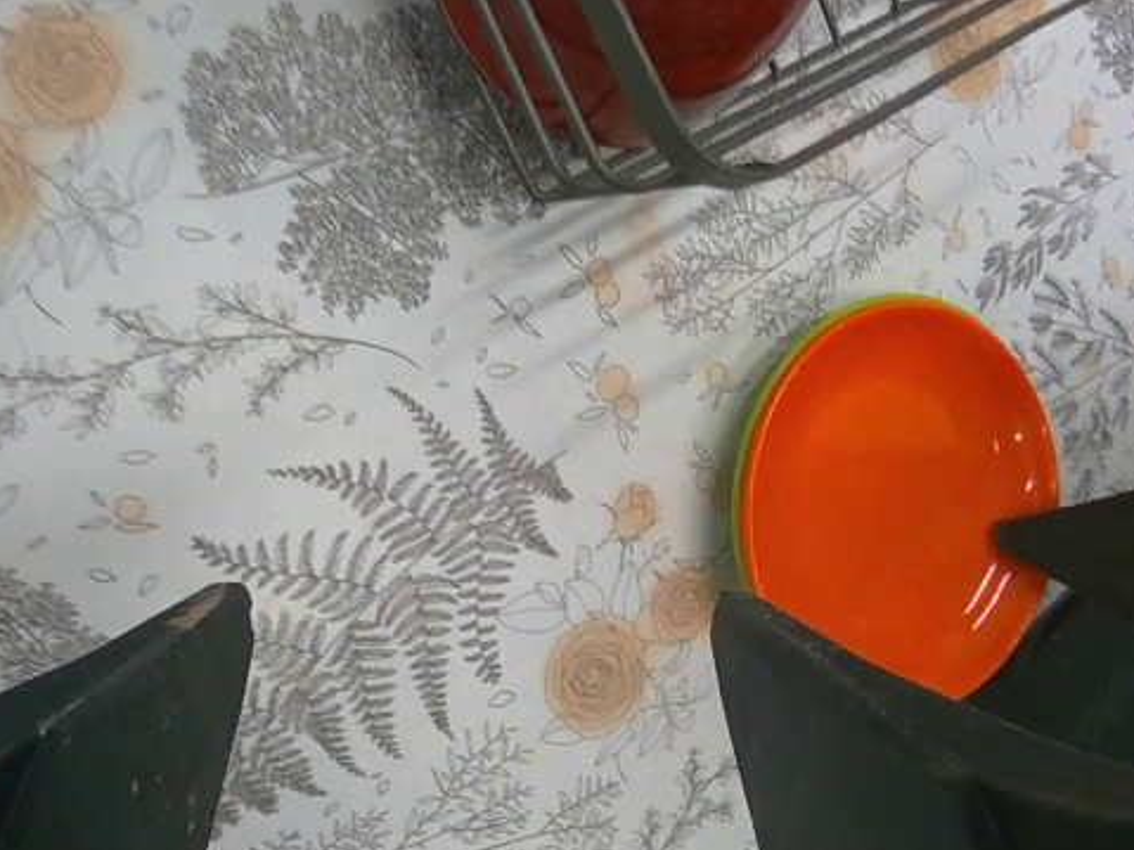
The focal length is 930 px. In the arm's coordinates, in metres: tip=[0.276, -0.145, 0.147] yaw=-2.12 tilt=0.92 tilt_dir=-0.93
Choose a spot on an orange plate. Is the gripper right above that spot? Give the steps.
Orange plate: at (903, 439)
Going straight down, the gripper lands at: (282, 540)
Offset right in the image ≈ 0.234 m
Offset up in the image ≈ 0.032 m
Image right, in the arm's axes = (cos(yaw), sin(yaw)) = (cos(-2.12), sin(-2.12)) = (-0.522, -0.853)
Image up, in the arm's axes = (-sin(yaw), cos(yaw)) = (0.853, -0.522)
Move = offset right * image right + offset up * image up = 0.234 * (-0.522, -0.853) + 0.032 * (0.853, -0.522) = (-0.095, -0.216) m
New position = tip + move = (0.276, -0.145) + (-0.095, -0.216) = (0.181, -0.361) m
Length of the move = sqrt((-0.095)^2 + (-0.216)^2) = 0.236 m
Lined up (within 0.02 m)? 0.236 >= 0.02, so no
